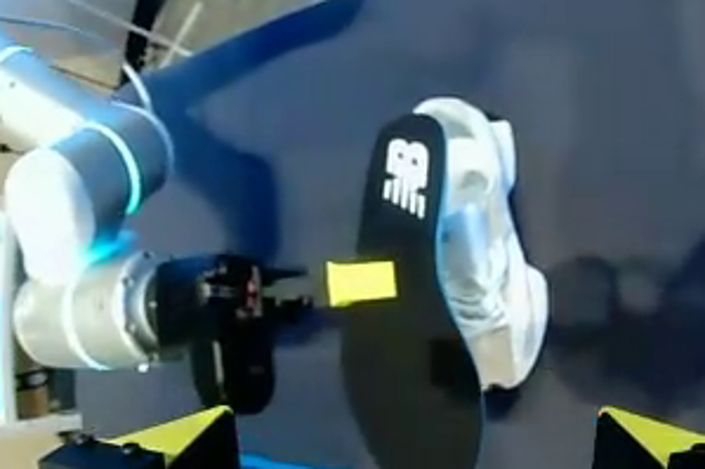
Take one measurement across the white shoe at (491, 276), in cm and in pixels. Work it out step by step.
True span ≈ 27.1 cm
Opposite edges: (452, 99), (516, 385)
Apparent span = √((516 − 452)² + (385 − 99)²) = 293 px
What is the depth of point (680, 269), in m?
0.444
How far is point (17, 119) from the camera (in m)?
0.385
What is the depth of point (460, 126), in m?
0.452
